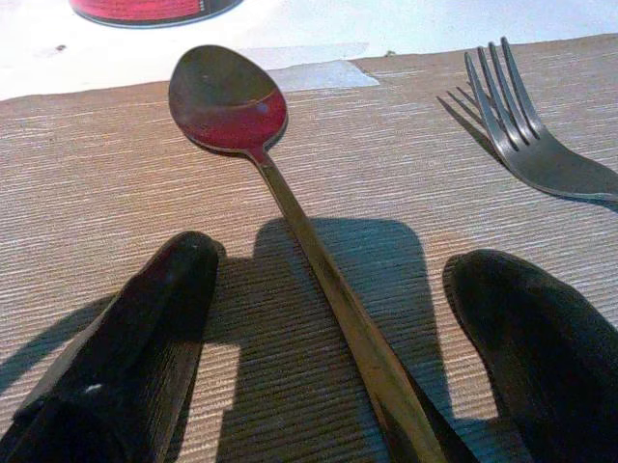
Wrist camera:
Give me the range from the camera to the spoon near (281, 203). 12.2 centimeters
What depth does the camera see point (574, 58) at? 17.6 centimeters
Quick one: depth of point (241, 340)? 9.6 centimeters
camera to point (495, 385) distance pls 9.0 centimeters
Distance of point (253, 385) from the lens? 9.0 centimeters
